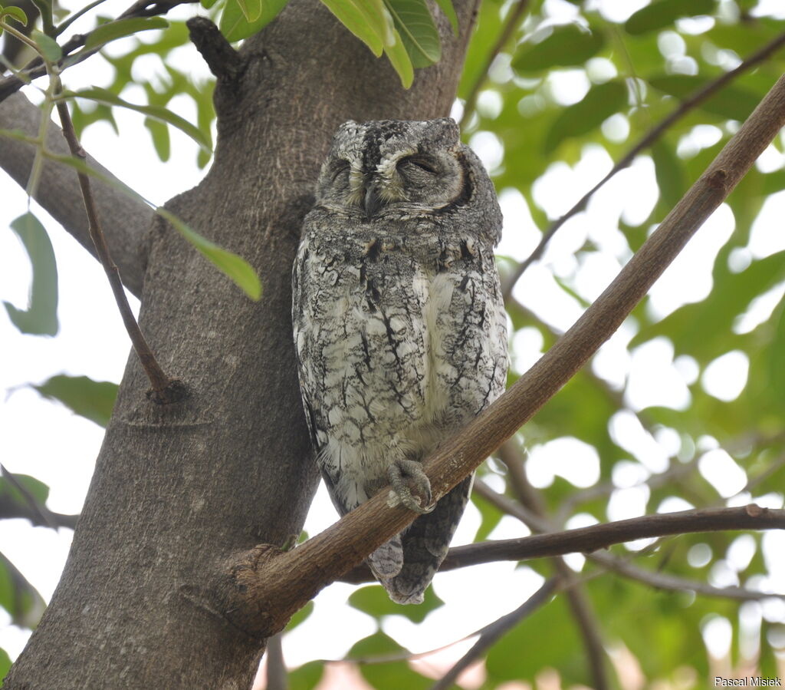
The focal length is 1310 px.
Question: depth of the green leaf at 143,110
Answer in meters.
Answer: about 0.412m

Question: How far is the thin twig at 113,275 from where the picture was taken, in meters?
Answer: about 0.433m

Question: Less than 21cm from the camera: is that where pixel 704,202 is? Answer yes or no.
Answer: no

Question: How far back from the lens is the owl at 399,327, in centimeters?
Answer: about 54.5cm

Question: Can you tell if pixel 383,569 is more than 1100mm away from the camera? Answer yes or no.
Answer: no

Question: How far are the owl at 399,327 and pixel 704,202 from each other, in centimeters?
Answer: about 15.0cm

